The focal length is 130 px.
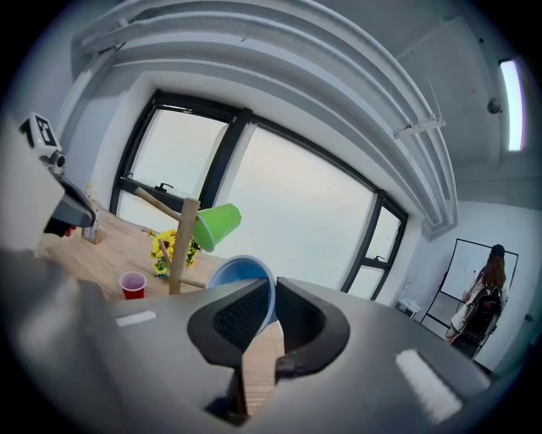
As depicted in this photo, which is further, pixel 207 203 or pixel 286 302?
pixel 207 203

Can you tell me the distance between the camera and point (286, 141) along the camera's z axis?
1015 millimetres

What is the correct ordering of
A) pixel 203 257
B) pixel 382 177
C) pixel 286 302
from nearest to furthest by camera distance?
pixel 286 302
pixel 203 257
pixel 382 177

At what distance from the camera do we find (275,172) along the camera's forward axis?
3.403 feet

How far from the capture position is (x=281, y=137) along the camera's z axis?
3.290ft

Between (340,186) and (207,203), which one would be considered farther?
(340,186)

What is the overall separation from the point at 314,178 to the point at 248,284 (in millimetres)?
1163

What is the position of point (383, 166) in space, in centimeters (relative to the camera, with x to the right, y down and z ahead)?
(97.9, -43.0, 88.9)

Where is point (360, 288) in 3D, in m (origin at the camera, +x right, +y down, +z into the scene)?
(1.232, 1.040, 1.453)

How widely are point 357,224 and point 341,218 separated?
0.265m

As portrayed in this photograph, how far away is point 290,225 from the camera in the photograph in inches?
44.21

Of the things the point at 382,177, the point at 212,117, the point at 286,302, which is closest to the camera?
the point at 286,302

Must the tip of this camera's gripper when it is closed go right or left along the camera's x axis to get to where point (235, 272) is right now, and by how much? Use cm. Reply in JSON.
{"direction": "left", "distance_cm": 3.2}

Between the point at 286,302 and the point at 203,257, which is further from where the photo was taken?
the point at 203,257

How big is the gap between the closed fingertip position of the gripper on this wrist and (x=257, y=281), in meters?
0.012

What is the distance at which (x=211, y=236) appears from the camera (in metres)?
0.168

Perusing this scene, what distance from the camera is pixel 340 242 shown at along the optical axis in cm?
126.6

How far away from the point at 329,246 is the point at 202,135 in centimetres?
155.1

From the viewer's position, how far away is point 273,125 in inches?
36.42

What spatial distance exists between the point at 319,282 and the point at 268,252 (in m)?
0.727

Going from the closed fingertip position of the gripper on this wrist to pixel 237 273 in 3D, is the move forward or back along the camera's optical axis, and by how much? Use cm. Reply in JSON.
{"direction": "forward", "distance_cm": 1.9}

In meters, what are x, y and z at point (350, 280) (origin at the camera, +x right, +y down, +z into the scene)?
(0.917, 0.776, 1.292)

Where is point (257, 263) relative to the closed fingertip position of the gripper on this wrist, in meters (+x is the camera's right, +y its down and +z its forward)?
(-0.008, -0.007, 0.009)

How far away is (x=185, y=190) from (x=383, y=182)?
74.59 inches

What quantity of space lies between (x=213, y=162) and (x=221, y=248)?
27.51 inches

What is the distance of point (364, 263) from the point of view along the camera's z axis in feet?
4.437

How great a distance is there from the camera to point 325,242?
1.226m
